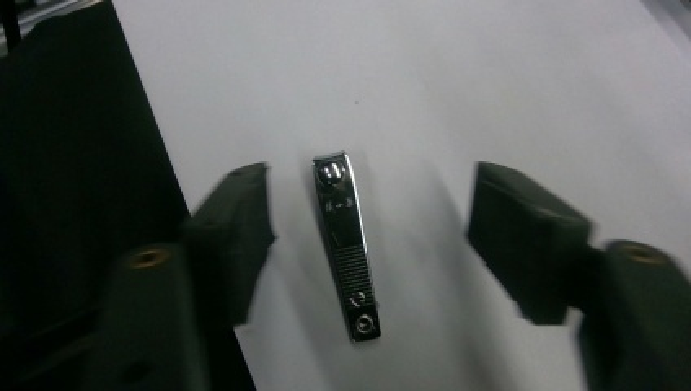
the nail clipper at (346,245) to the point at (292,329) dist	3.2cm
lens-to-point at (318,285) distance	11.4cm
